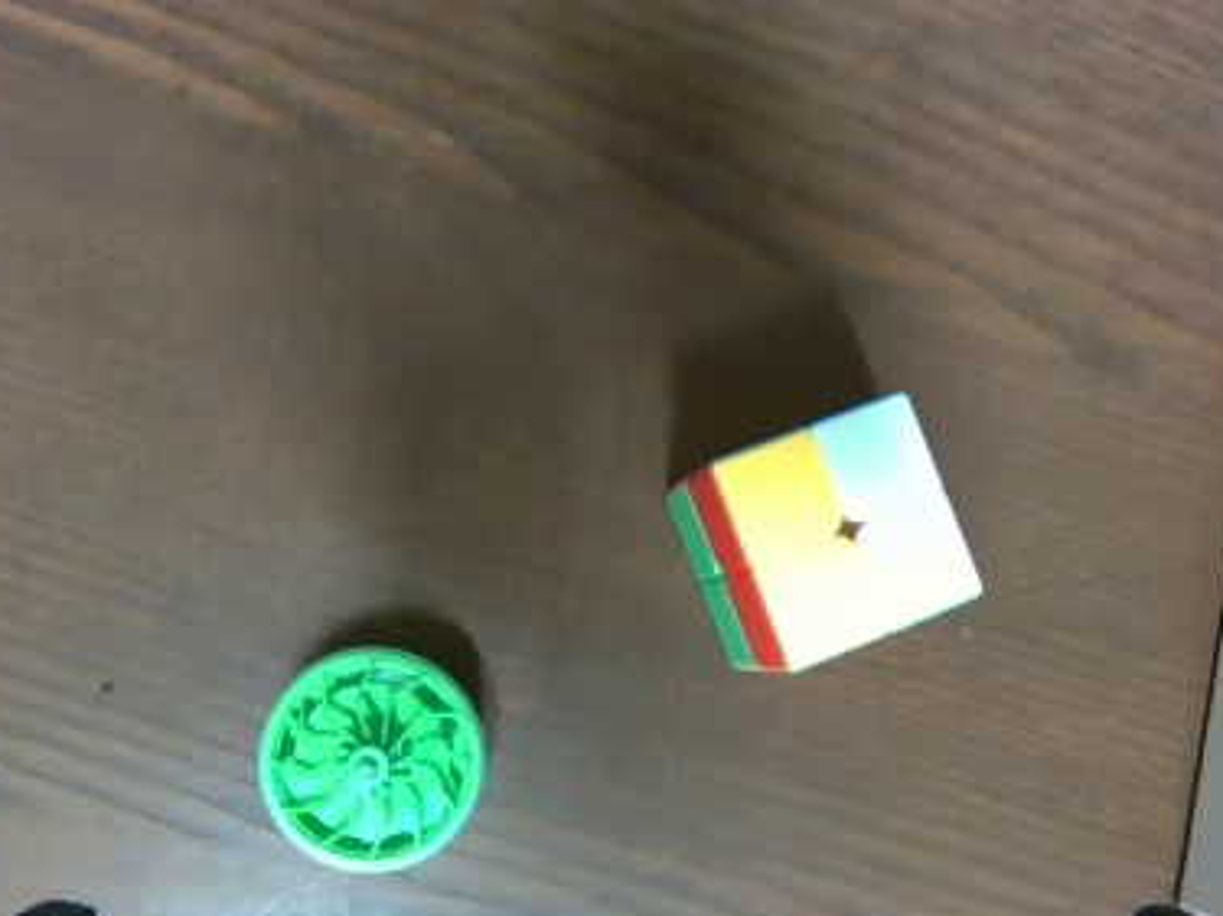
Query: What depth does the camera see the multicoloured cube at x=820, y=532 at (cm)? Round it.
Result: around 23 centimeters
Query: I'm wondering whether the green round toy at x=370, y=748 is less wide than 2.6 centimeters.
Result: no
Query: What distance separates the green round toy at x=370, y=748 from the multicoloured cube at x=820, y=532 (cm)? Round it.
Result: around 11 centimeters
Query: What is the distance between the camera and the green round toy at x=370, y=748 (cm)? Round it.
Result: around 24 centimeters
